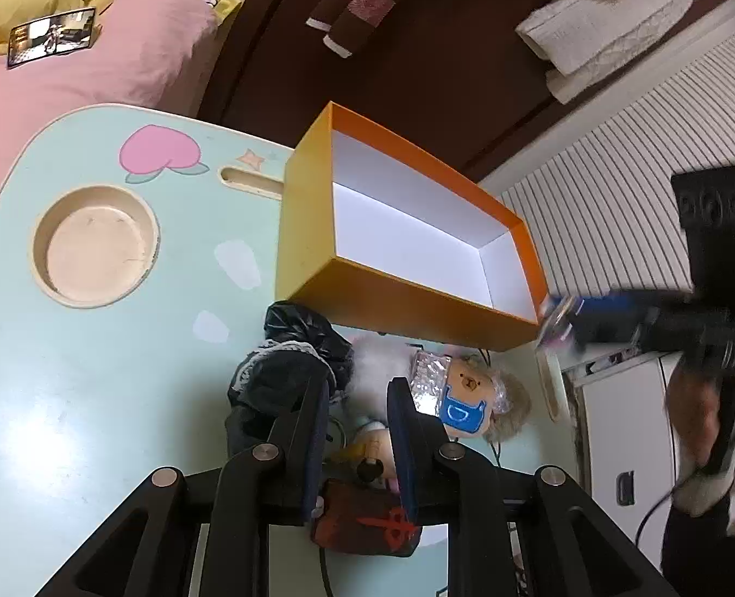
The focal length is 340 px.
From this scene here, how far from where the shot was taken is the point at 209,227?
0.18 m

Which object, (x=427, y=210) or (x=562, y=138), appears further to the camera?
(x=562, y=138)

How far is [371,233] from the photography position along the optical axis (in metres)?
0.27

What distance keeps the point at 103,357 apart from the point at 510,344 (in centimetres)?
30.4

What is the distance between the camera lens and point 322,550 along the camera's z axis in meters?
0.14

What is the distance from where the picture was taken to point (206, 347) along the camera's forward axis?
6.14 inches

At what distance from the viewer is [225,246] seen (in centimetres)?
18.7

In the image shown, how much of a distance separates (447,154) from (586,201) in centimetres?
41.2

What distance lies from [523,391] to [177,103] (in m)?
0.70

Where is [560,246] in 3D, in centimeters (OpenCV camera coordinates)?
(46.6, -12.5, 70.4)

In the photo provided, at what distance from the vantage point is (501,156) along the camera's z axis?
2.792 ft

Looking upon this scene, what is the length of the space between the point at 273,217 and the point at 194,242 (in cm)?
6.2

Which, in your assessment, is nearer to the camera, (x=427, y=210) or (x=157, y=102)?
(x=427, y=210)

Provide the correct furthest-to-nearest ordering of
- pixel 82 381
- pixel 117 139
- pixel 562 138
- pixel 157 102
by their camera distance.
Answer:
pixel 562 138
pixel 157 102
pixel 117 139
pixel 82 381

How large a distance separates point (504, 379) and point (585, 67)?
721 mm

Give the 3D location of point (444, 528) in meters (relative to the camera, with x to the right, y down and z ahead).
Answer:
(0.056, 0.162, 0.191)

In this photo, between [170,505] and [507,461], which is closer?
[170,505]

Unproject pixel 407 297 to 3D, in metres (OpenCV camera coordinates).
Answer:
(0.021, -0.001, 0.180)

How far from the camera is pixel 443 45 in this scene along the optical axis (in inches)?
22.97

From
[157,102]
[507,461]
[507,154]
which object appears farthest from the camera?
[507,154]

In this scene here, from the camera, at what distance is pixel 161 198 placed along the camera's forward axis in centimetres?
17.2

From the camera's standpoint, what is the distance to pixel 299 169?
212 millimetres

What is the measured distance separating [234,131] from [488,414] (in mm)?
287
